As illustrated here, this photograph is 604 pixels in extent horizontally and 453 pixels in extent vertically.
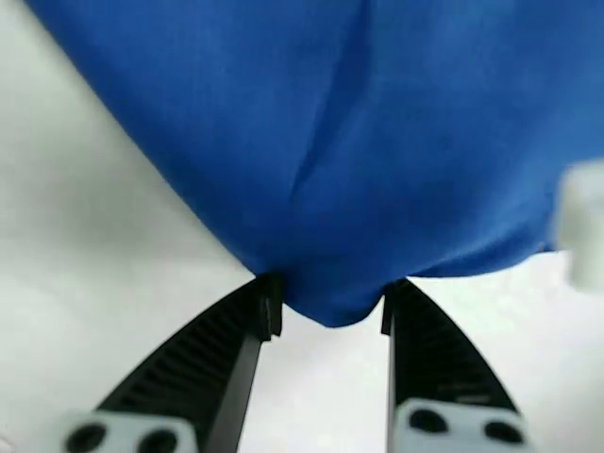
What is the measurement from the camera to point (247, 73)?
10.3 cm

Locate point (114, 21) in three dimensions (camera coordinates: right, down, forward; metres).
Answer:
(-0.042, -0.046, 0.095)

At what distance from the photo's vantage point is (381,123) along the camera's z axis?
0.110 m

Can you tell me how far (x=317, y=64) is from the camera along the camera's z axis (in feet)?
0.341

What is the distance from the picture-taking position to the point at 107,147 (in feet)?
0.366

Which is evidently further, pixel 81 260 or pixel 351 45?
pixel 81 260

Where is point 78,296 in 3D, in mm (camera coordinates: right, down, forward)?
(-72, 23, 139)

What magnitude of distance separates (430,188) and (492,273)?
0.138 feet

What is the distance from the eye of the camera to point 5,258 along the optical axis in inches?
5.09

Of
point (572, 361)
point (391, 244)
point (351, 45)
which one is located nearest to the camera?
point (351, 45)

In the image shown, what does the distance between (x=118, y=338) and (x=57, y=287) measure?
0.091ft

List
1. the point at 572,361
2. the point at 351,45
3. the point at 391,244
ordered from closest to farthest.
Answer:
1. the point at 351,45
2. the point at 391,244
3. the point at 572,361

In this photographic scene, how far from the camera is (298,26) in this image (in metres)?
0.100

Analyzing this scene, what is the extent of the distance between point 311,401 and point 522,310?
0.089 metres

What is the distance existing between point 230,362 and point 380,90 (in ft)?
0.242

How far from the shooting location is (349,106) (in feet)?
0.355

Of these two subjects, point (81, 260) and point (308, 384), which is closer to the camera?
point (81, 260)

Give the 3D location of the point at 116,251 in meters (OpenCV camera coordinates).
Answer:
(-0.056, 0.008, 0.130)

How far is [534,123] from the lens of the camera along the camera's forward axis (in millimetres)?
113

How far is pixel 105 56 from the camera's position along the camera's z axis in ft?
0.324

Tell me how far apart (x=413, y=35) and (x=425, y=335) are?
0.070 meters

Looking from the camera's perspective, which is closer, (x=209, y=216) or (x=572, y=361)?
(x=209, y=216)

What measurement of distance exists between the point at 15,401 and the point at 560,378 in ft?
0.718
